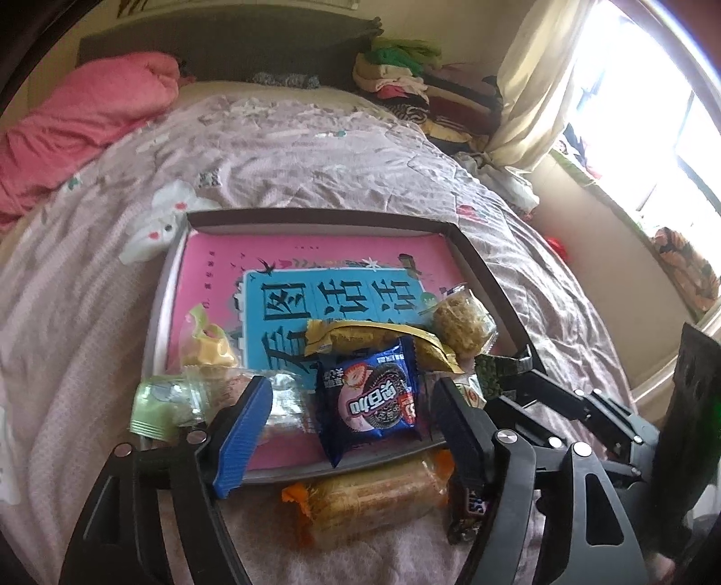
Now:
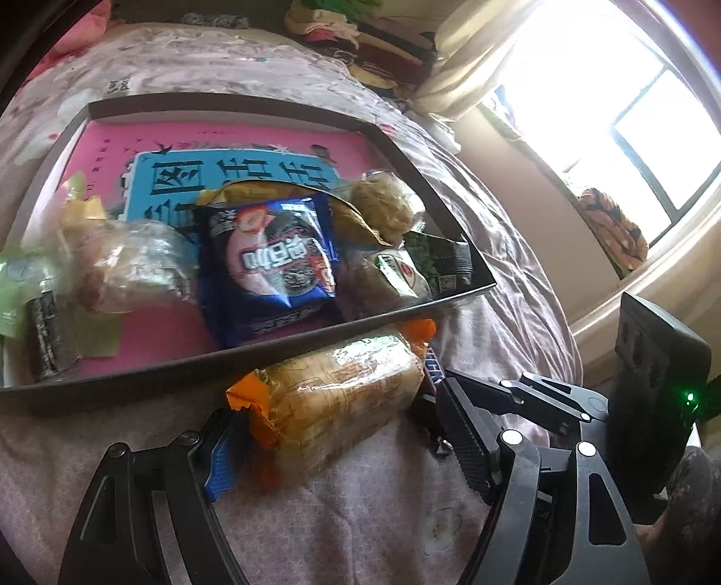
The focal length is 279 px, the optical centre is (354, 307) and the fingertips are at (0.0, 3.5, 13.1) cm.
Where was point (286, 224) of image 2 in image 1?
[381, 374]
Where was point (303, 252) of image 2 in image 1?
[393, 393]
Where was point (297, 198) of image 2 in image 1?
[389, 347]
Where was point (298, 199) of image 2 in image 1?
[390, 348]
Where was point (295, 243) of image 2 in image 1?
[387, 387]
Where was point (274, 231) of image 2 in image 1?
[372, 381]
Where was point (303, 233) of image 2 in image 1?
[394, 378]
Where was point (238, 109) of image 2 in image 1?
[330, 221]
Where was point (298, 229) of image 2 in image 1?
[389, 376]
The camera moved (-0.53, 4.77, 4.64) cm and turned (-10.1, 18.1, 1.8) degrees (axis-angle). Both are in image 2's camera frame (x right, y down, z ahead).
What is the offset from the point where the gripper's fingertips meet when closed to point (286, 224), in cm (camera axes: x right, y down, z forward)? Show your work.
In image 1: (381, 374)
Lens distortion: too large to triangulate
Depth ~ 11.6 cm
Right of the camera ~ -3.0 cm
Down from the camera ~ -3.7 cm
From the fingertips = (right, down, depth) - fingertips = (-3.0, -3.7, 11.6) - (0.0, 3.5, 13.1) = (-3.0, -7.2, -1.5) cm
Between the fingers? no
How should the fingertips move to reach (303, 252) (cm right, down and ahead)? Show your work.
In image 1: (393, 393)
Lens distortion: small
Without the rotation = (393, 393) rotated by (10.1, -18.1, -1.8) degrees = (306, 341)
Shift in y = 341 - 252 = 89 px
Pixels from centre = 341 - 307 = 34 px
Depth = (focal length * move down - pixels from centre * move ahead) / shift = (279 * 4.77 - 34 * 4.64) / 89 = (1330.83 - 157.76) / 89 = 1173.07 / 89 = 13.2 cm
Right of the camera = (x - centre x) * depth / focal length = (303 - 354) * 13.2 / 279 = -2.4 cm
Down from the camera = (y - centre y) * depth / focal length = (252 - 307) * 13.2 / 279 = -2.6 cm
From the fingertips = (right, down, depth) - fingertips = (-2.4, -2.6, 13.2) - (0.0, 3.5, 13.1) = (-2.4, -6.1, 0.1) cm
Between the fingers? no
